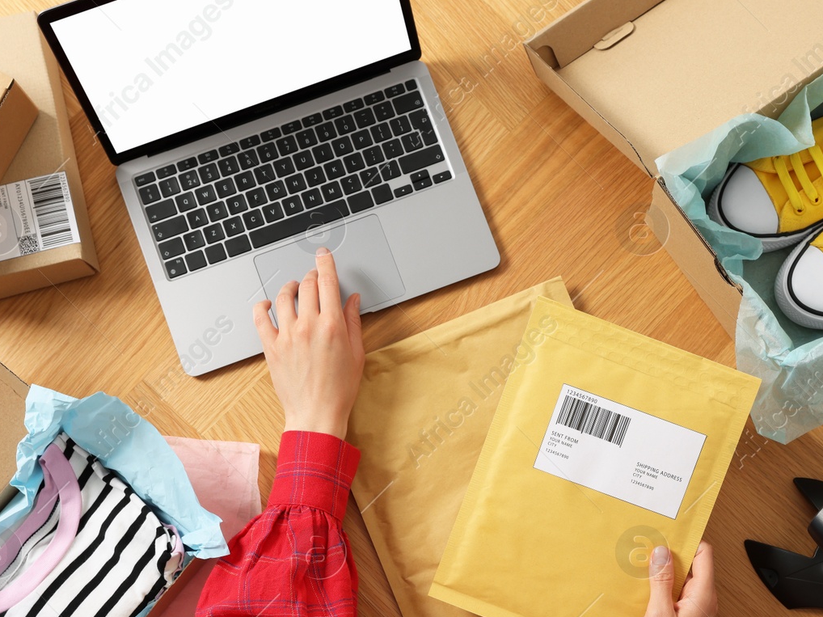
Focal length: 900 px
(1) How far from the yellow padded envelope @ (428, 492) is the laptop keyboard @ (293, 179)?
Solution: 12.2 inches.
(2) What is the Euclidean distance between the spot at pixel (644, 542) and the spot at pixel (613, 293)?
Solution: 9.1 inches.
(3) Could you tell me how far apart the spot at pixel (272, 170) and the spot at pixel (118, 585) really are?
Solution: 15.1 inches.
